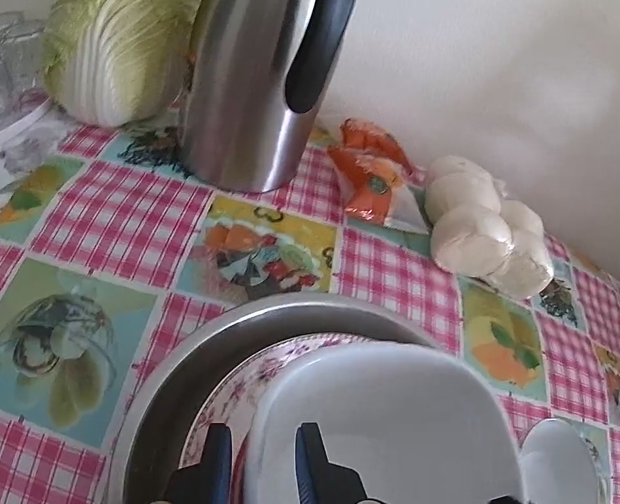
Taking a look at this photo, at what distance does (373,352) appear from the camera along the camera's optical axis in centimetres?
14.3

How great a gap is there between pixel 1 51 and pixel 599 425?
758mm

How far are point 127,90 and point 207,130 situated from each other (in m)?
0.09

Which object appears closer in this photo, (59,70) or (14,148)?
(59,70)

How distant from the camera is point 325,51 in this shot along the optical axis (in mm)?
232

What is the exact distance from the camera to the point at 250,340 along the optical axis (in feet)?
0.66

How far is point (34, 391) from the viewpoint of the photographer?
193 millimetres

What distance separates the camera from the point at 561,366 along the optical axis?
1.199 ft

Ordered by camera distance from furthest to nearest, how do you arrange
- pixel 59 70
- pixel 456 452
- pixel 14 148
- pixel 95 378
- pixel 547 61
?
1. pixel 547 61
2. pixel 14 148
3. pixel 59 70
4. pixel 95 378
5. pixel 456 452

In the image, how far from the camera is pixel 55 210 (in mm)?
283

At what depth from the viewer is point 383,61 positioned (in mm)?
455

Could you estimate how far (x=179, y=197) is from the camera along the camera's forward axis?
0.34 metres

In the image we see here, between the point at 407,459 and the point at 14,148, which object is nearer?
the point at 407,459

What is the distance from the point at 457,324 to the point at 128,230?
29.3 centimetres

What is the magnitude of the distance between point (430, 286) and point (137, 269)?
25.4cm

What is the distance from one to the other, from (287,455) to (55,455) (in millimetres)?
151

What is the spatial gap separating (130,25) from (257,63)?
0.379 feet

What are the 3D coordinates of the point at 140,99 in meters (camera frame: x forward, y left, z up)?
(0.342, 0.155, 0.154)

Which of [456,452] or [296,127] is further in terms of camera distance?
[296,127]

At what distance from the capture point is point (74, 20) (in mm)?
254

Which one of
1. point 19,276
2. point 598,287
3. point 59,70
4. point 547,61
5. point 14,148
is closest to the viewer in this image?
point 19,276

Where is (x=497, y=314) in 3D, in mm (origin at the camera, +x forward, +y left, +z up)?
(375, -192, -55)

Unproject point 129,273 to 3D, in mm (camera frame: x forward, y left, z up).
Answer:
(270, 130, -12)
